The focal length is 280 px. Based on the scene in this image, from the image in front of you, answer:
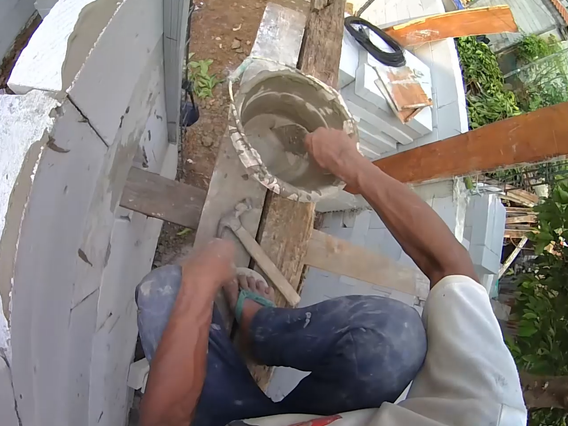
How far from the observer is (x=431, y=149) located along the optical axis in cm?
158.5

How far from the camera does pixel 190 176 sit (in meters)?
2.296

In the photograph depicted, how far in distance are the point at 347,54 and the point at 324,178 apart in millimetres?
1347

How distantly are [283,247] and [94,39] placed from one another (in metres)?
0.618

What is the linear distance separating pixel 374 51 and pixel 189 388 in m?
1.745

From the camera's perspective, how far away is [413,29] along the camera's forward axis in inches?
68.75

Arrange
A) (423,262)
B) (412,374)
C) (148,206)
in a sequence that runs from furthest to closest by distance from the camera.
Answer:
(148,206)
(423,262)
(412,374)

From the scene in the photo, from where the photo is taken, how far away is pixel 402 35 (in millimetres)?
1795

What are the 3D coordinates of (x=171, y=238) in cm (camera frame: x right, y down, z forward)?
(-94.1, 21.6, 217.6)

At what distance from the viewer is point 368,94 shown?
1.387 m

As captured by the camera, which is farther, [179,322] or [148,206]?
[148,206]

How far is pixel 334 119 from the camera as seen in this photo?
2.016ft

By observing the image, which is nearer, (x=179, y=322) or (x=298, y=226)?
(x=179, y=322)

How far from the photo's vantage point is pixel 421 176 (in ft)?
5.073

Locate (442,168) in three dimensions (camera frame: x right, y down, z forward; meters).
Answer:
(0.950, -0.267, 1.416)

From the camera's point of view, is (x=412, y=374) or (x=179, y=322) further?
(x=179, y=322)

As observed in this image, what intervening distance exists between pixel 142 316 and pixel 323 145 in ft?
1.391

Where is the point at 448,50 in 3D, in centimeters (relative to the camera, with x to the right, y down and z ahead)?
(126.5, -117.7, 148.3)

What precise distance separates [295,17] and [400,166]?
1.322 meters

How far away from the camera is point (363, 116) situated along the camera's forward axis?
1.660 meters

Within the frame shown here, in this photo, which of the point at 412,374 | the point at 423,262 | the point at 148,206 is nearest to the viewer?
the point at 412,374

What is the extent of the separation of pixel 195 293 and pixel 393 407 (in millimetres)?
301

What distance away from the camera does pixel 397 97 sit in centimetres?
141.2
